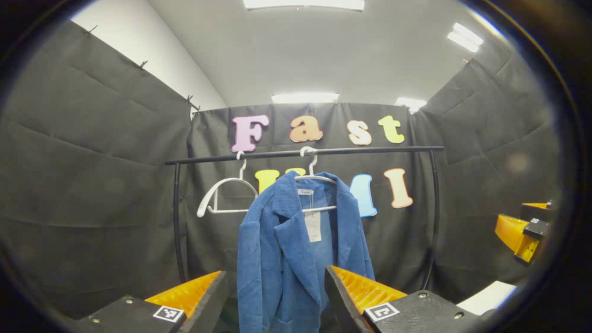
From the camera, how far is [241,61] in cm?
210.8

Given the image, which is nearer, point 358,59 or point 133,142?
point 133,142

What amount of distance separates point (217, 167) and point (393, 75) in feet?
8.555

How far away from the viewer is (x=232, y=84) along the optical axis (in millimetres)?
2617

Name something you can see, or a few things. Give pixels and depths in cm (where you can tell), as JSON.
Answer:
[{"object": "black rail", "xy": [285, 153], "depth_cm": 57.9}, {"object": "white hanger", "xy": [316, 177]}]

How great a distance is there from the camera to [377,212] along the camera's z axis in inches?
41.44

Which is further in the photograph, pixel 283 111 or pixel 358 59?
pixel 358 59

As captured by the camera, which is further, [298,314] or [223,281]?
[298,314]

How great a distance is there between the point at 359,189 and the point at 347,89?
7.237 ft

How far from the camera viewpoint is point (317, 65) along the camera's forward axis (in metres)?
2.240

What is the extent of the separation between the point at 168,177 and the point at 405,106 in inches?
73.88

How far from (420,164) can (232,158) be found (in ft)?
3.875

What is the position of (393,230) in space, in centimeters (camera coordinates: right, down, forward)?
(60.9, 43.3, 99.6)

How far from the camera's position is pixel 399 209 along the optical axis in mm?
1033

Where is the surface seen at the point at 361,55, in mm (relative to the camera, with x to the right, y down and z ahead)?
(874, -1586, 1908)

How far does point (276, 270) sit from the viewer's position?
406 mm

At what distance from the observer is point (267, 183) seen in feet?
4.142

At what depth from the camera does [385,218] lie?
1.030 metres
